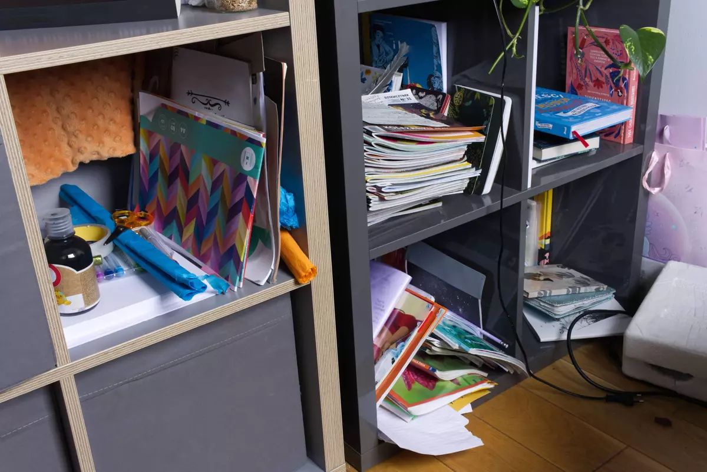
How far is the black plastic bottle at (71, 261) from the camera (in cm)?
85.8
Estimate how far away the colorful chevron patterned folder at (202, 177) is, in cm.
100.3
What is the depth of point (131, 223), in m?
1.087
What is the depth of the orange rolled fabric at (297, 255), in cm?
96.2
